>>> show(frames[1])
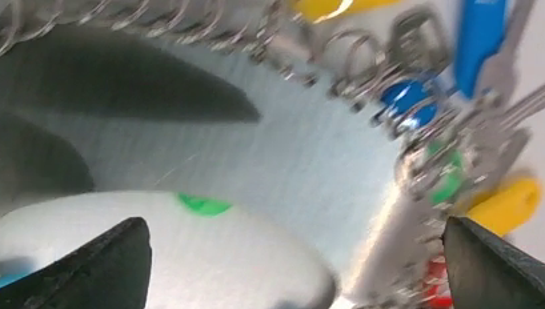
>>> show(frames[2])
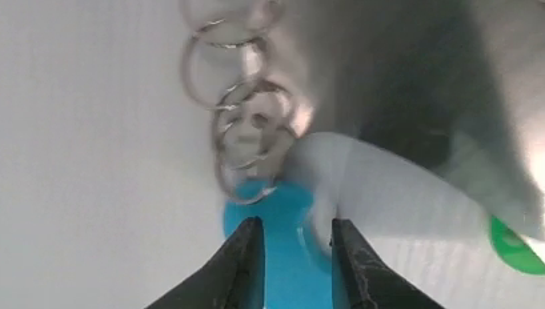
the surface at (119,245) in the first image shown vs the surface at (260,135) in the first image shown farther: the surface at (260,135) in the first image shown
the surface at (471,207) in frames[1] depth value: 225 mm
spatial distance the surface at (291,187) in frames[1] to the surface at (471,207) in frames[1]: 81 mm
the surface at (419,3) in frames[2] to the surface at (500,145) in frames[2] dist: 37 mm
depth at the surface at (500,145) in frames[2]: 126 mm
